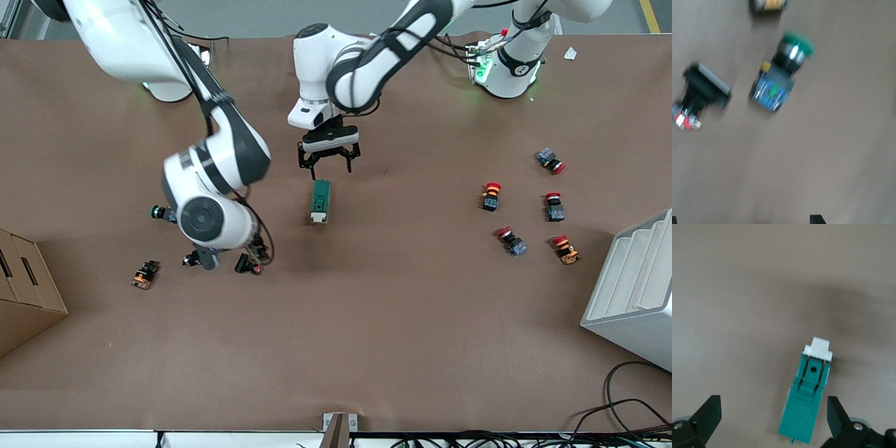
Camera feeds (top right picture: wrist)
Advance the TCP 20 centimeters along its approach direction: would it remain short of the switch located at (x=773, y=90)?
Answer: No
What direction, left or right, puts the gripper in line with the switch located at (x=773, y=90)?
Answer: Right
